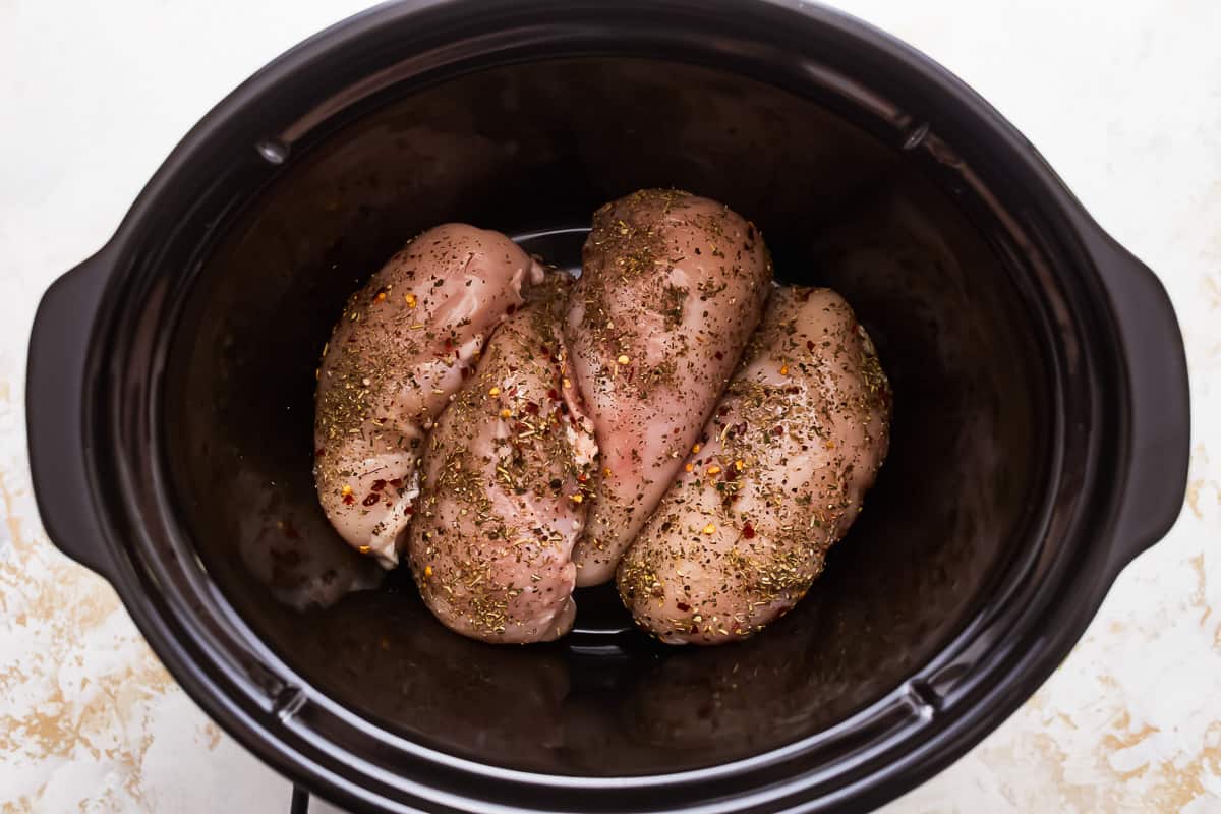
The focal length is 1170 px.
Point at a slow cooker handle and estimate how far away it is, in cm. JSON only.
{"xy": [1147, 401], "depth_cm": 39.1}
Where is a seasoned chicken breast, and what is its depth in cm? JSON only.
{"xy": [655, 347], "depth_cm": 47.3}
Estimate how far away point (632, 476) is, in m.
0.481
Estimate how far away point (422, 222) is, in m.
0.519
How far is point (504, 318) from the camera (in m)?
0.500
